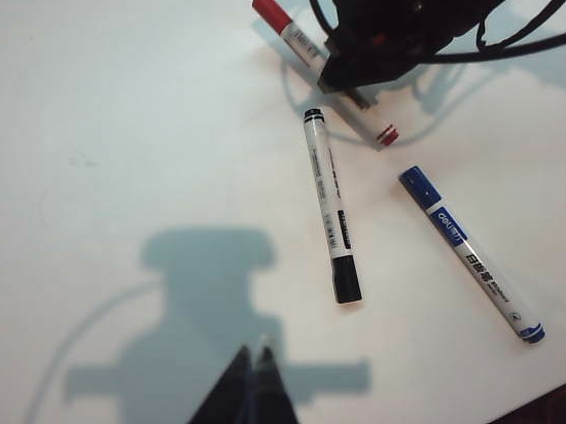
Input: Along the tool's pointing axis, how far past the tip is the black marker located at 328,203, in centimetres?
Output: about 22.7 cm
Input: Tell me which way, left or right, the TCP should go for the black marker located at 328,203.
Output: right
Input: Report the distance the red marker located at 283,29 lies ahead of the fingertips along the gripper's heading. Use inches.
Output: about 11.3 in
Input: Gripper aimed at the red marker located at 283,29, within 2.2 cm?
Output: yes
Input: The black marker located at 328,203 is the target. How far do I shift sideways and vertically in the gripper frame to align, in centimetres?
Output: right 2.8 cm, then down 10.3 cm
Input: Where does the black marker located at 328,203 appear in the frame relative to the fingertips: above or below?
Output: above
